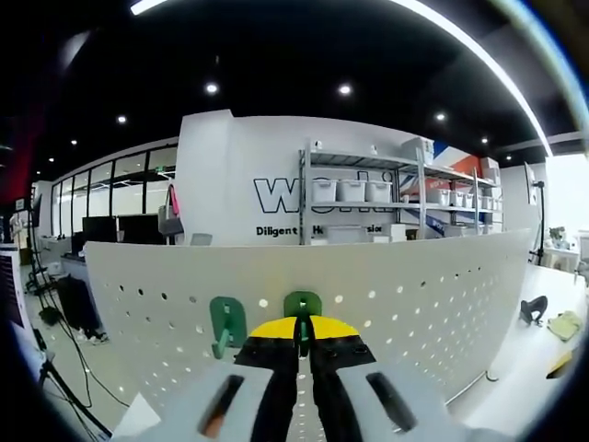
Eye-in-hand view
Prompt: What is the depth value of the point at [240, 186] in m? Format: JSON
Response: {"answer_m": 2.44}

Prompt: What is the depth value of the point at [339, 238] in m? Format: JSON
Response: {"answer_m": 2.17}

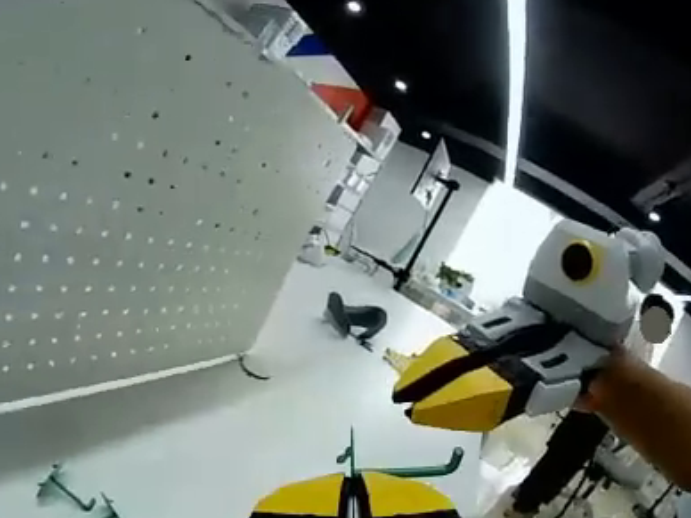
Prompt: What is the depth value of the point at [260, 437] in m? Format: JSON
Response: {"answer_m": 0.41}

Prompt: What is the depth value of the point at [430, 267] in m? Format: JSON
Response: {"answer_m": 4.06}

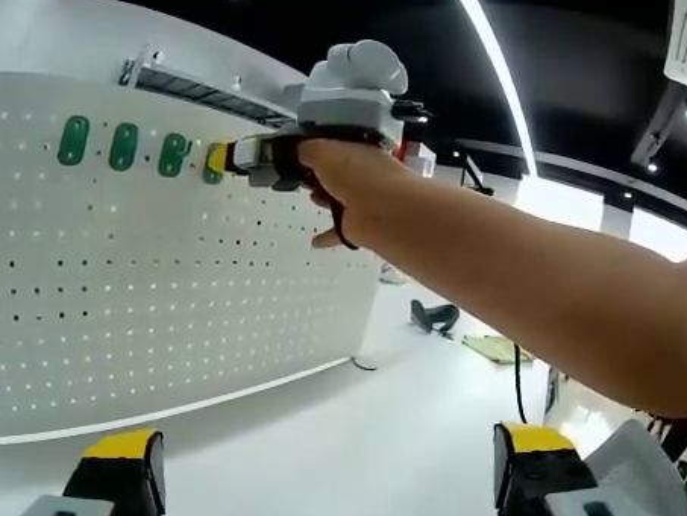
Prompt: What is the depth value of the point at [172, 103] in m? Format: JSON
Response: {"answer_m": 0.26}

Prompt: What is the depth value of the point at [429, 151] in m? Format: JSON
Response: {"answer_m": 5.16}

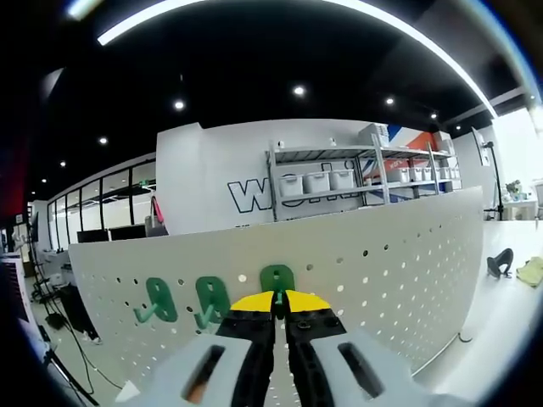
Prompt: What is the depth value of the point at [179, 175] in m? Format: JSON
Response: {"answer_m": 2.25}

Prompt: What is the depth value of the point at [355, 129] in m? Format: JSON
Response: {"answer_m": 2.81}

